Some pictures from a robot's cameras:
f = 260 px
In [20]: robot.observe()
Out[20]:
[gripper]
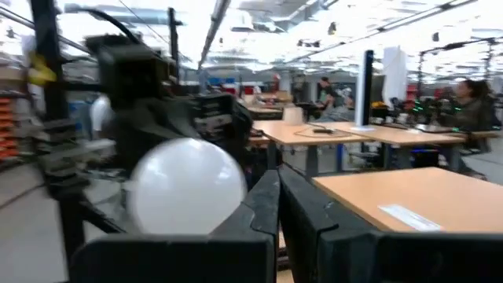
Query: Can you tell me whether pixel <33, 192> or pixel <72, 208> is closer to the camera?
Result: pixel <72, 208>
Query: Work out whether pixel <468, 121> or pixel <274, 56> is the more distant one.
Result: pixel <274, 56>
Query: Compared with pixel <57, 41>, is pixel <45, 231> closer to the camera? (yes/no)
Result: no
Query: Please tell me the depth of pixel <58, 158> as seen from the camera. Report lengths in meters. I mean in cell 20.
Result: 0.2 metres
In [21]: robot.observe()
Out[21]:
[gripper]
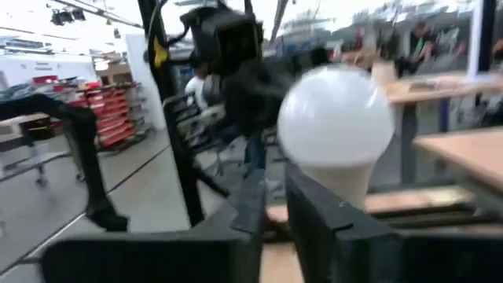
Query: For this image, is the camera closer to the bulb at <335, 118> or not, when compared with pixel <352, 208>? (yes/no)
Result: no
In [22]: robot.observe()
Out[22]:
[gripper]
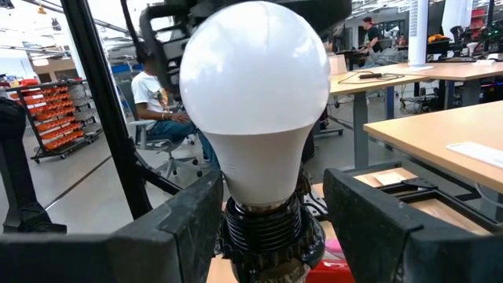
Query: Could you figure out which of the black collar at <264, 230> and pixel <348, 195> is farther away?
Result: the black collar at <264, 230>
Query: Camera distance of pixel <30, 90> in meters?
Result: 3.4 metres
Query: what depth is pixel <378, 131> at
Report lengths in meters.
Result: 1.0 metres
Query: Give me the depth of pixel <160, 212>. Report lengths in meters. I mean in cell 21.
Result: 2.2 metres
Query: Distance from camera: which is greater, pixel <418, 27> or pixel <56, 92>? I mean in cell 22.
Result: pixel <56, 92>
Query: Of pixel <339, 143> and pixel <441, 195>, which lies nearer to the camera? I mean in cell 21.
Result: pixel <339, 143>
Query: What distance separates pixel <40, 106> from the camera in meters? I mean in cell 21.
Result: 0.5 metres
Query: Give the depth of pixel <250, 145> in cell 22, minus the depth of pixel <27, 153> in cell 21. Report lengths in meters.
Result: -3.0 metres
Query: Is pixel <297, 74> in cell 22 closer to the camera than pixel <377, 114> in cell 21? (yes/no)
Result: yes
